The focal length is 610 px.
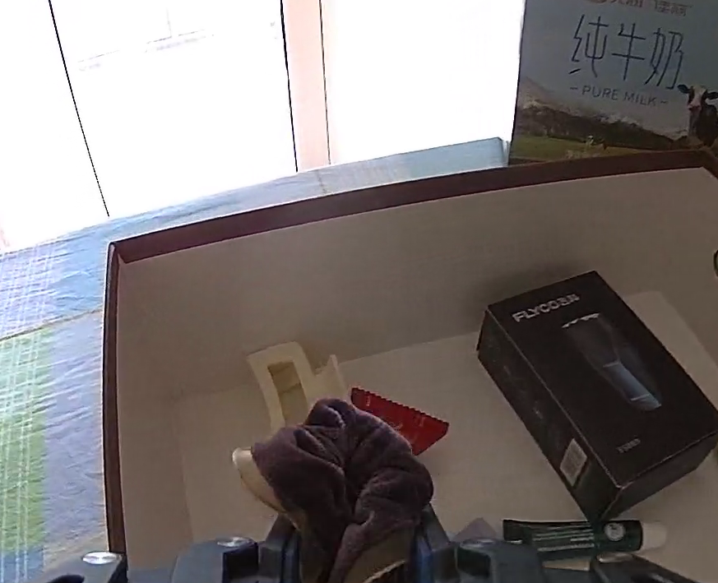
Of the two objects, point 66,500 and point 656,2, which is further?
point 656,2

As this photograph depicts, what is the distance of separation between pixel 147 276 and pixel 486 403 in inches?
7.57

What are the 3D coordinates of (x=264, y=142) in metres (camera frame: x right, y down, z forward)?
(-0.263, -0.421, 1.677)

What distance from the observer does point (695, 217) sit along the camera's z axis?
0.343 metres

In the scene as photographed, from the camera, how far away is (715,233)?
335 millimetres

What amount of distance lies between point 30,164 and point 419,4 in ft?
3.308

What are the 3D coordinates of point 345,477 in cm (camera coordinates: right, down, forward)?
(-0.3, 4.2, 13.3)

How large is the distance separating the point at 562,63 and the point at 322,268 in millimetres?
273

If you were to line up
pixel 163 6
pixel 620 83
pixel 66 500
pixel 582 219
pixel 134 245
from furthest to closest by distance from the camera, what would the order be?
pixel 163 6 → pixel 620 83 → pixel 582 219 → pixel 66 500 → pixel 134 245

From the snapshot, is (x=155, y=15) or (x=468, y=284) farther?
(x=155, y=15)

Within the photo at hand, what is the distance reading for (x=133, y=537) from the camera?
0.579ft

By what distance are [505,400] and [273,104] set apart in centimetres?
142.4

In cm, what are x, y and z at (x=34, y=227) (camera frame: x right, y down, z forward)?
(-83.4, -18.6, 142.9)

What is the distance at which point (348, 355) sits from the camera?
354mm

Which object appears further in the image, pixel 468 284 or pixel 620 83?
pixel 620 83

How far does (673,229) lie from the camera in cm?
35.4

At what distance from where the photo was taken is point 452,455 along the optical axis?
30.9 centimetres

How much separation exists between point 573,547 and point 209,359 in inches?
8.31

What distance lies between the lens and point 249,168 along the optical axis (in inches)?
67.68

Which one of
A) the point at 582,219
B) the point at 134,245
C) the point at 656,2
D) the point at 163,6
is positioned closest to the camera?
the point at 134,245

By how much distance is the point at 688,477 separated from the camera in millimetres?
291

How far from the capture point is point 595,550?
0.842ft

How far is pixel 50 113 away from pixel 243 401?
1.286 m
